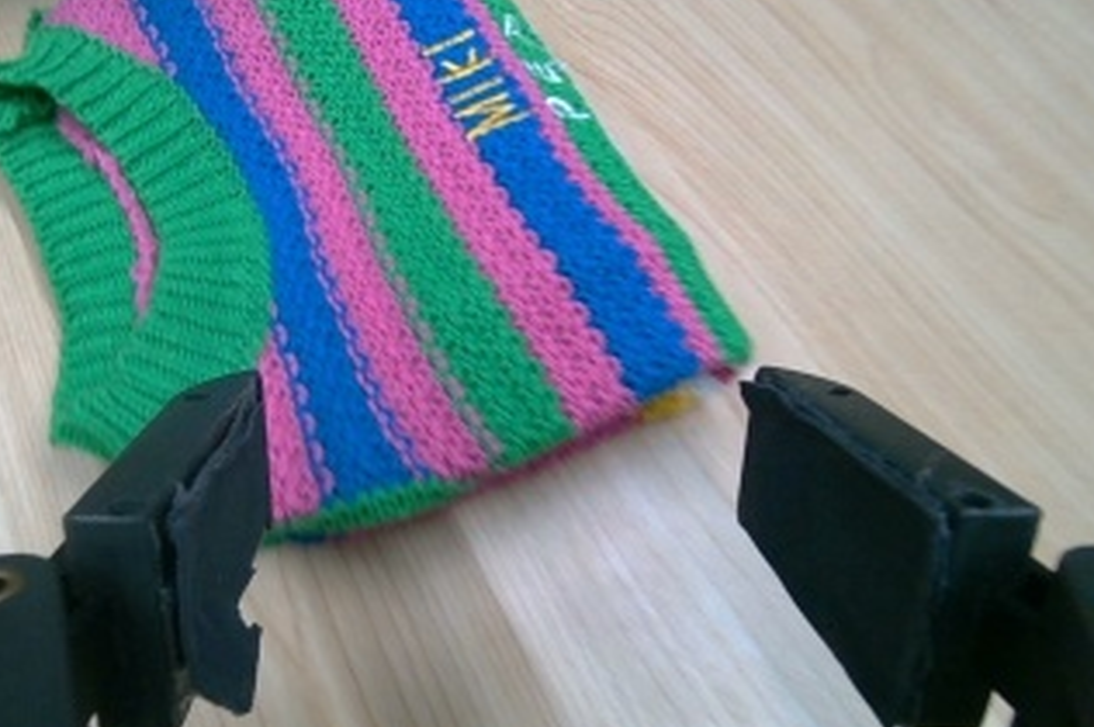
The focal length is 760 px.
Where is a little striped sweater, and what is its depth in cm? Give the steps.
Pixel: (344, 212)
Edge pixels: (63, 318), (580, 100)
Apparent span = sqrt((580 - 63)**2 + (318 - 100)**2) = 561 px
Real span ~ 12.4 cm
Distance = focal length * real span / apparent span = 760 * 12.4 / 561 = 16.8 cm
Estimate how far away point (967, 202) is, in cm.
21.3
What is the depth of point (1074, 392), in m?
0.186
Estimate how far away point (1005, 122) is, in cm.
23.1
